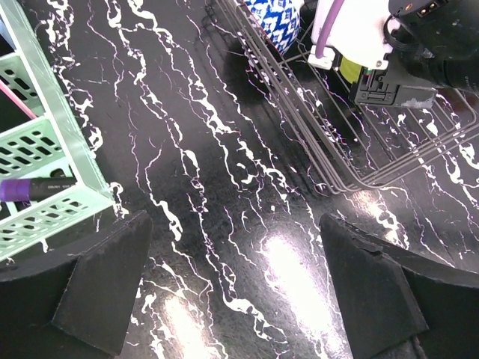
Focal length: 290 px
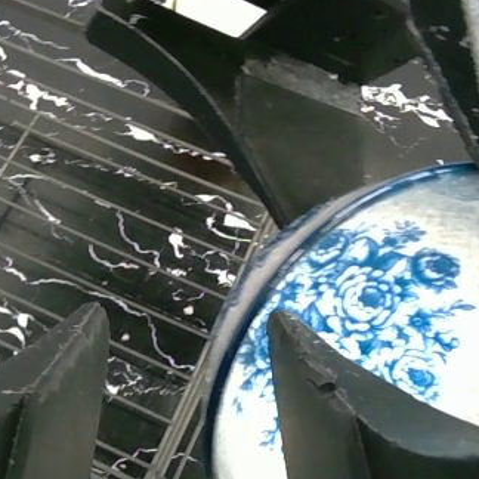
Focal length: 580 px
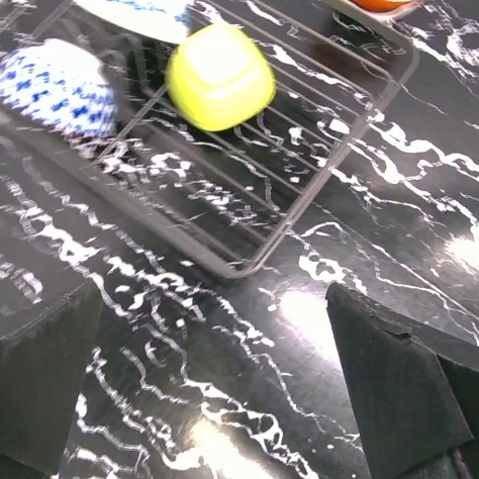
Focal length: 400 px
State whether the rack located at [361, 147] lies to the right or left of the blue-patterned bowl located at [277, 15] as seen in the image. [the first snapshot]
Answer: right
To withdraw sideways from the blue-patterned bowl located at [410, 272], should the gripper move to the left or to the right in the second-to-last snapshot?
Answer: left
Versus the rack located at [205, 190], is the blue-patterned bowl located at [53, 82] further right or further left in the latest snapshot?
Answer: left
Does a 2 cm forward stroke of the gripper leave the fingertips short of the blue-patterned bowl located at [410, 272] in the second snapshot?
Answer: No
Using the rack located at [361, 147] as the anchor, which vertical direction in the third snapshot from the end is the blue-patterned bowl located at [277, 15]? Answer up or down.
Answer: up
